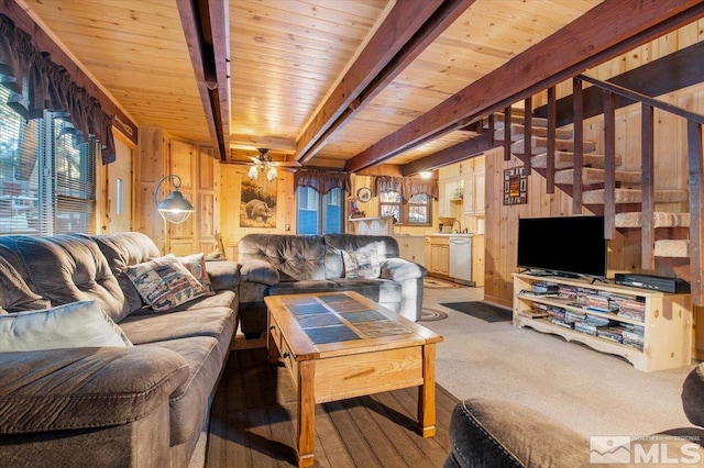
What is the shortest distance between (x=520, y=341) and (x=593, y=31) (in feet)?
8.21

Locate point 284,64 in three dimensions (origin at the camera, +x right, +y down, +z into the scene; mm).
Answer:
(-568, -1428, 2750)

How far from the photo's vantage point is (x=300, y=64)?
108 inches

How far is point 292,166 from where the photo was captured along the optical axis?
601 cm

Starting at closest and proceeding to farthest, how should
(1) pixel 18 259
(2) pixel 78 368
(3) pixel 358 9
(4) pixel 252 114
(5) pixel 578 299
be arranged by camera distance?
1. (2) pixel 78 368
2. (1) pixel 18 259
3. (3) pixel 358 9
4. (5) pixel 578 299
5. (4) pixel 252 114

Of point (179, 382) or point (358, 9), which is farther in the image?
point (358, 9)

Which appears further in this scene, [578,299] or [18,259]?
[578,299]

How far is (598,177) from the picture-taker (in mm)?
2857

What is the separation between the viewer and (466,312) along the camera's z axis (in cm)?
412

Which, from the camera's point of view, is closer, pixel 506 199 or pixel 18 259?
pixel 18 259

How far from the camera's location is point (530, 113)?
9.79 ft

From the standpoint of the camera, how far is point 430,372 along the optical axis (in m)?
1.64

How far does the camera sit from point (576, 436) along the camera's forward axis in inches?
23.5

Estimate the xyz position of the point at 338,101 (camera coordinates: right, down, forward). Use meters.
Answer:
(-0.13, -1.25, 3.09)

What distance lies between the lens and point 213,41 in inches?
74.2

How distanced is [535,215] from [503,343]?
185 cm

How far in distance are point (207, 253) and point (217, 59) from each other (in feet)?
12.2

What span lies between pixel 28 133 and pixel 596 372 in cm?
432

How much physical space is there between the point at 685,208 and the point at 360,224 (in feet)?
13.7

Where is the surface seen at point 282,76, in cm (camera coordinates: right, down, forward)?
(-64, -144, 298)

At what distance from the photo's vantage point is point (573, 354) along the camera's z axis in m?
2.78

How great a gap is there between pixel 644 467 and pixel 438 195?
290 inches

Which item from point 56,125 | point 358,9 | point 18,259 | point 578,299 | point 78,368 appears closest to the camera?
point 78,368
